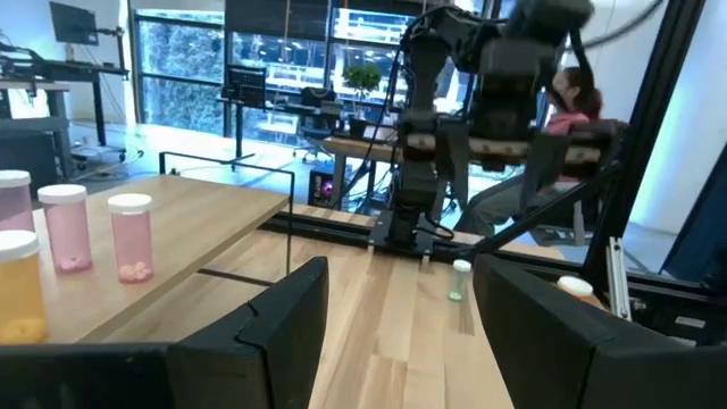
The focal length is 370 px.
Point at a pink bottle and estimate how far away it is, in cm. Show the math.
Location: (61, 198)
Edges: (60, 184), (77, 270)
Apparent size = sqrt((77 - 60)^2 + (270 - 184)^2) = 88 px
True size: about 6.5 cm
Distance from the camera = focal length * true size / apparent size = 370 * 6.5 / 88 = 27.3 cm
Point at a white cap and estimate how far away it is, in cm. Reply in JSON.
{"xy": [18, 240], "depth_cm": 18.9}
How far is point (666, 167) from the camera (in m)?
3.410
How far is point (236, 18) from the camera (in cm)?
425.6
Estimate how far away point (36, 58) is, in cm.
312.6
